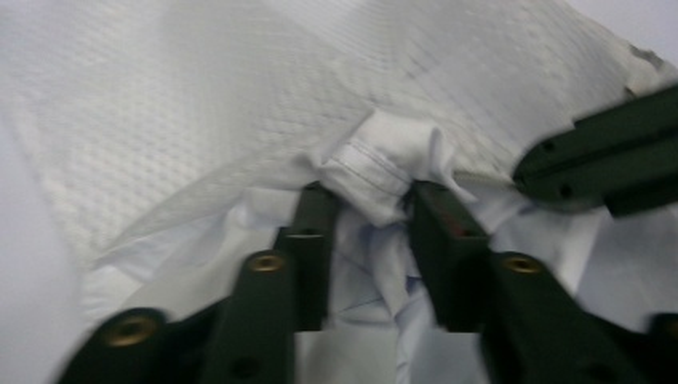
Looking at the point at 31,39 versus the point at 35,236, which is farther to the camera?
the point at 31,39

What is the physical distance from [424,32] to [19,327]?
0.871 ft

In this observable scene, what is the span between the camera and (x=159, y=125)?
191mm

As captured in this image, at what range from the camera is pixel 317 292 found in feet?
0.248

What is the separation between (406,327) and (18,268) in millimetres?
179

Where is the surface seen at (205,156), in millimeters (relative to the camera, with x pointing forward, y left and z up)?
(188, 73, 20)

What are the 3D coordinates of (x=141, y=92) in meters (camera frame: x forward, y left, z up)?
(0.196, 0.112, 0.057)

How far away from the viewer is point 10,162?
0.572ft

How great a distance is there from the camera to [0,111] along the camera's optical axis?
182mm

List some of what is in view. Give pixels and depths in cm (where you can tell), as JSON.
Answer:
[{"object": "mesh bag", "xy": [199, 104]}, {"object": "shirt", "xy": [384, 156], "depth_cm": 9.9}]

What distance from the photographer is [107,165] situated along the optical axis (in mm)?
180

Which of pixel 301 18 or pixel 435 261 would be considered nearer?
pixel 435 261

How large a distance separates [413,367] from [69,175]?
0.622 feet

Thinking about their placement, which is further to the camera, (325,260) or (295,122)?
(295,122)

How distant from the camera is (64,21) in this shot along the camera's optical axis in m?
0.203

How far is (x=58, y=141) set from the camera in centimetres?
18.1

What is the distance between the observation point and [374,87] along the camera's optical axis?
0.692 ft

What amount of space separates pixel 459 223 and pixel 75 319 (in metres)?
0.175
